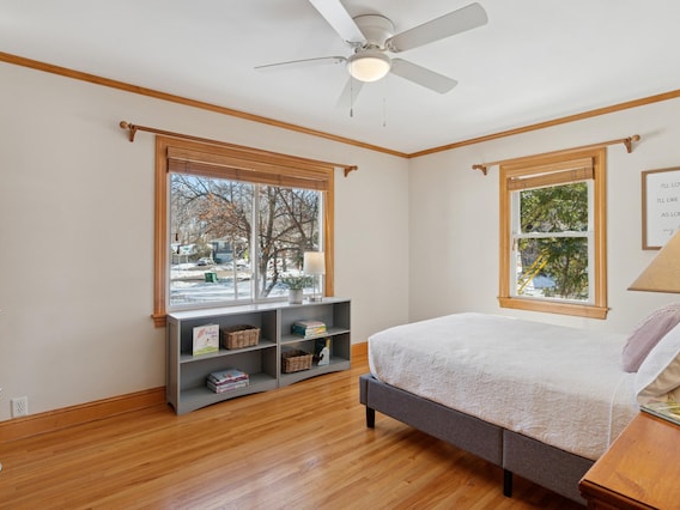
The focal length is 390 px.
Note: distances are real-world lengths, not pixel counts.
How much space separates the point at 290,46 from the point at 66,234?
2.01 metres

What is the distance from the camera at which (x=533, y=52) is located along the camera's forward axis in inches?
96.2

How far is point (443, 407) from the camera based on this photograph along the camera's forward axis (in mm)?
2242

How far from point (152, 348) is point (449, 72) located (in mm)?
3091

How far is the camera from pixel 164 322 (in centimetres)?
314

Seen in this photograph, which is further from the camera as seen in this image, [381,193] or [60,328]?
[381,193]

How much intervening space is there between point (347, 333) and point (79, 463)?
8.09ft

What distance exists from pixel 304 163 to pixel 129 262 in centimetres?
192

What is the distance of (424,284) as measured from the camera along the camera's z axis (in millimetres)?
4869

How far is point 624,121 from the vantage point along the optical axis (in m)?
3.34

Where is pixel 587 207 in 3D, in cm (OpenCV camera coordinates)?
(229, -44, 363)

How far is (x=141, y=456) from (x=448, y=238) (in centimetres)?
367

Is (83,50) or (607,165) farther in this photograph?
(607,165)

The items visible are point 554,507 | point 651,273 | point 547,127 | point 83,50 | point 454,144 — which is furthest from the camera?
point 454,144

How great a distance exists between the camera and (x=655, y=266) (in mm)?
1052

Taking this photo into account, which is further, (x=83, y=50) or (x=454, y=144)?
(x=454, y=144)

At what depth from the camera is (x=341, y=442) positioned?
254 centimetres

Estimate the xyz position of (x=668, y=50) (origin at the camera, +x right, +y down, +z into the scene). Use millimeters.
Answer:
(2045, -1271, 2445)

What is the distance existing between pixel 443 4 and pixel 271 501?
8.74 ft

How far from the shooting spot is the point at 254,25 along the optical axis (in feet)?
7.05

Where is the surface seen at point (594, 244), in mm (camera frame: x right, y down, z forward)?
(2308, -93, 3551)

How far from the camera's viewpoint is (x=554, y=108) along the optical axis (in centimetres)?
343

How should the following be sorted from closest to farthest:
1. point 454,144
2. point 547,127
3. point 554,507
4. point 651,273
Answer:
point 651,273 → point 554,507 → point 547,127 → point 454,144
